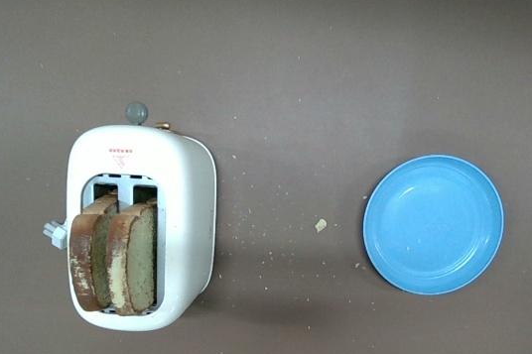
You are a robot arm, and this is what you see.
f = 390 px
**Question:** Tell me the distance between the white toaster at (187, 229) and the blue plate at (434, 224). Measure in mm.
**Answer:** 351

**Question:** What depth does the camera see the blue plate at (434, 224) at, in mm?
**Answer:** 554

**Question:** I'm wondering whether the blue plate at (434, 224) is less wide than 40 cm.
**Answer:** yes

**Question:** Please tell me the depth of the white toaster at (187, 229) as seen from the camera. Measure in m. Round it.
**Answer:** 0.41

